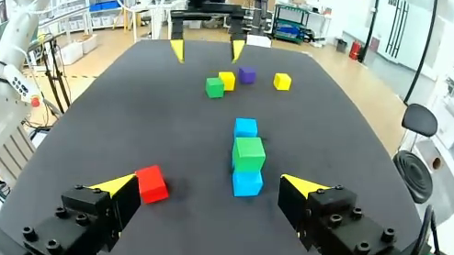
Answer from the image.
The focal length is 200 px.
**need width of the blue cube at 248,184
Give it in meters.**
It's about 0.034 m across.

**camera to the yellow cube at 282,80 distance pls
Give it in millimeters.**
431 mm or so.

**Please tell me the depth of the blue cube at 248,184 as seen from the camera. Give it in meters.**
Close to 0.208 m.

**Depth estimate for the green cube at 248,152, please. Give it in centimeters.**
It's roughly 20.4 cm from the lens.

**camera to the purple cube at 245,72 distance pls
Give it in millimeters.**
Roughly 437 mm from the viewpoint.

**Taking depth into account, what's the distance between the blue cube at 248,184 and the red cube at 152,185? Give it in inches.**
Straight line: 4.2 in.

